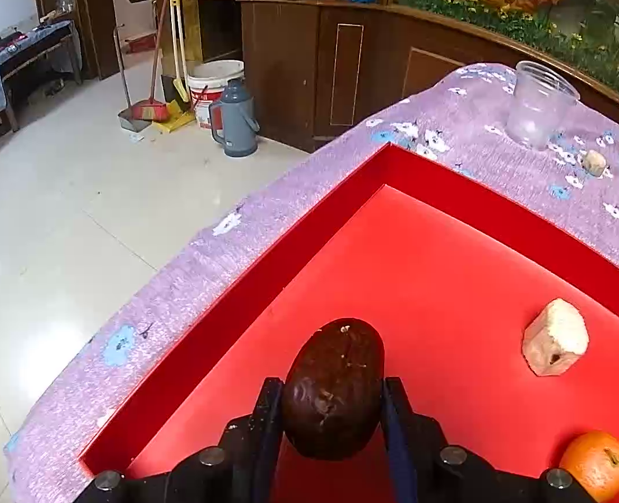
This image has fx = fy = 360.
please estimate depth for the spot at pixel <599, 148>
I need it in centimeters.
37.0 centimeters.
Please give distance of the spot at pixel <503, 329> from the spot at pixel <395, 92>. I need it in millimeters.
1412 millimeters.
